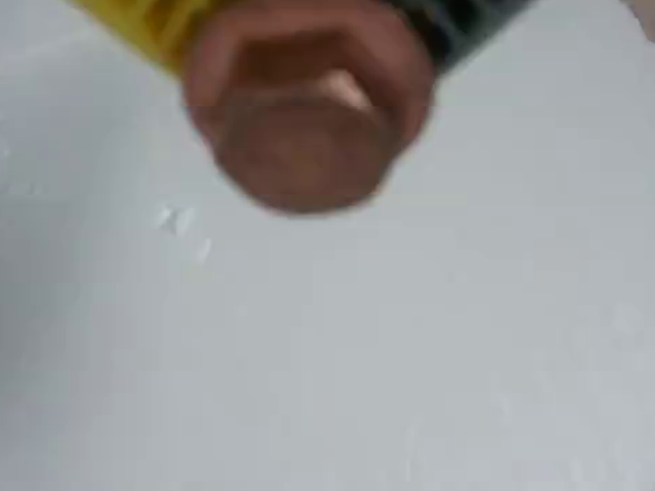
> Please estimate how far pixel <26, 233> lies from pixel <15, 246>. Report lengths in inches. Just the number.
0.3
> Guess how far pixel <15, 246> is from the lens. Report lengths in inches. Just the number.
9.7
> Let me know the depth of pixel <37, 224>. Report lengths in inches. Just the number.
9.7
